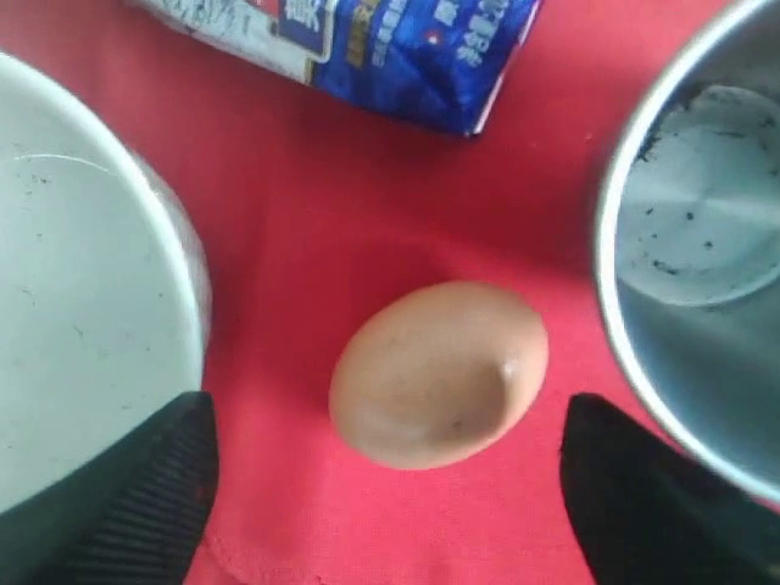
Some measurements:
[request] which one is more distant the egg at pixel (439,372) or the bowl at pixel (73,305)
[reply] bowl
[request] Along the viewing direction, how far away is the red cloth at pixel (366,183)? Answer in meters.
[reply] 0.165
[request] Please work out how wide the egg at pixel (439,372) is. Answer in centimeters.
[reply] 5.8
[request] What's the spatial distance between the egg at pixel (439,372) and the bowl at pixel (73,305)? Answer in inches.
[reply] 4.6
